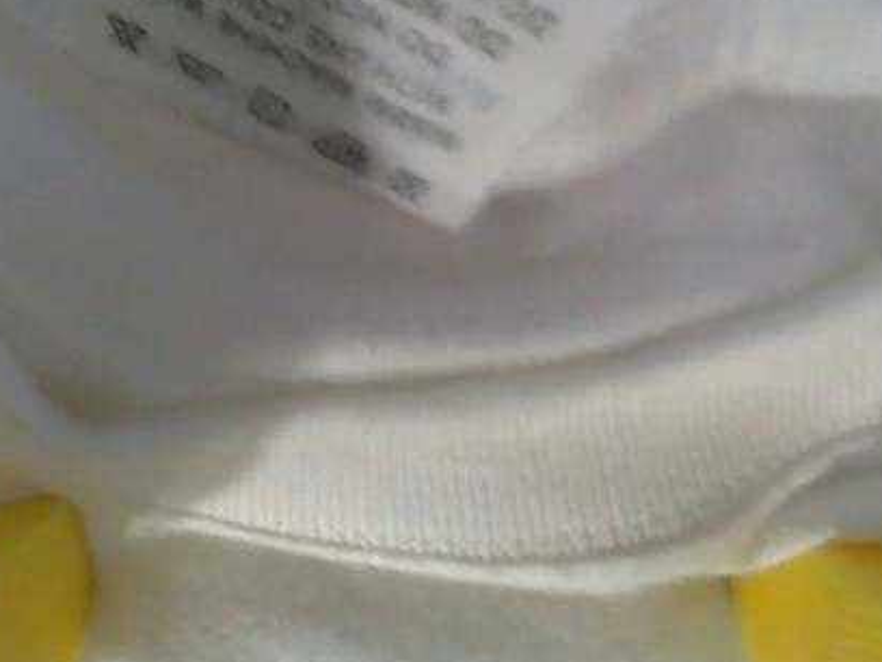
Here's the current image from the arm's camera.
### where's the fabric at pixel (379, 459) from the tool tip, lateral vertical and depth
The fabric at pixel (379, 459) is 0.003 m left, 0.013 m up and 0.002 m back.

